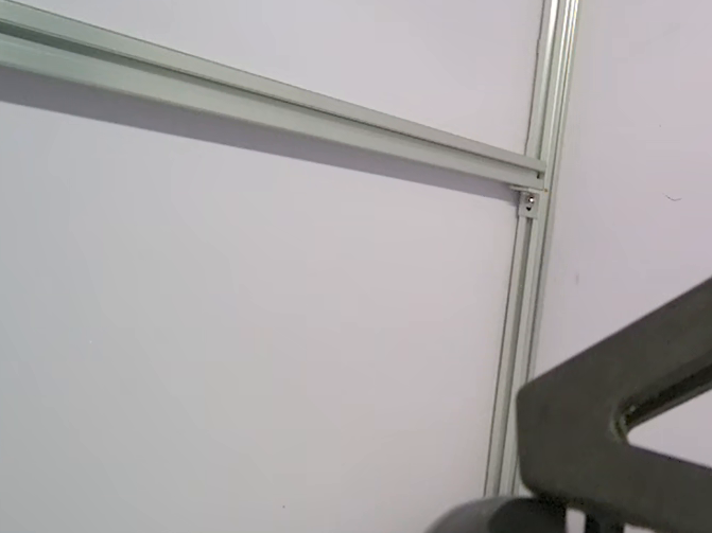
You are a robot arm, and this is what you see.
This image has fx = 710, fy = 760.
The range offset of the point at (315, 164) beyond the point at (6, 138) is 14 centimeters.
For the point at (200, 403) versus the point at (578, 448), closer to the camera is the point at (578, 448).
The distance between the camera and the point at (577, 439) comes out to 10 centimeters.
